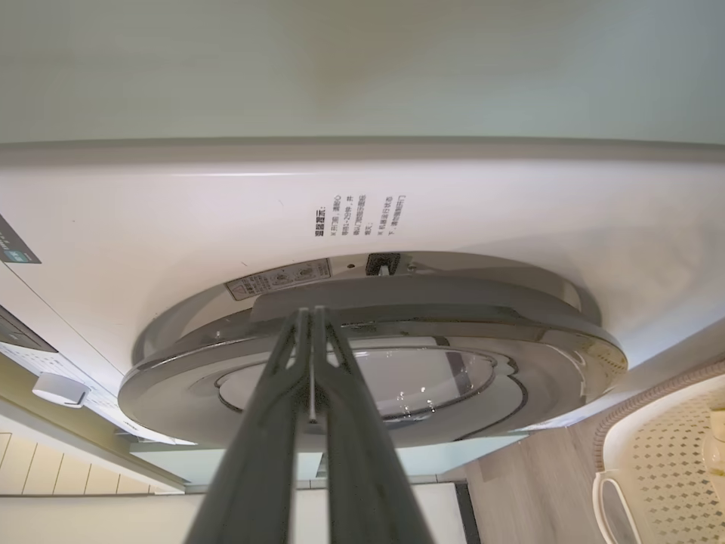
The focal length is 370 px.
Q: How far does point (393, 27) lie from the point of view of this shot in centimeters? Reply in plain English.
A: The z-distance from the camera to point (393, 27) is 12.1cm.
Q: Range to point (305, 285) in centimeters? Reply in plain English.
A: The depth of point (305, 285) is 21.0cm.
Q: What's the front-to-back distance from point (117, 98) to point (692, 97), relative to the camera in centimeters? Reply in plain English.
A: The depth of point (692, 97) exceeds that of point (117, 98) by 3.0cm.
Q: the depth at point (531, 204) in centimeters? Reply in plain English.
A: Point (531, 204) has a depth from the camera of 19.4cm.
Q: Estimate the camera's range to point (661, 303). Give it in centimeters. Reply in plain English.
A: Along the camera's viewing axis, point (661, 303) is 31.8cm out.
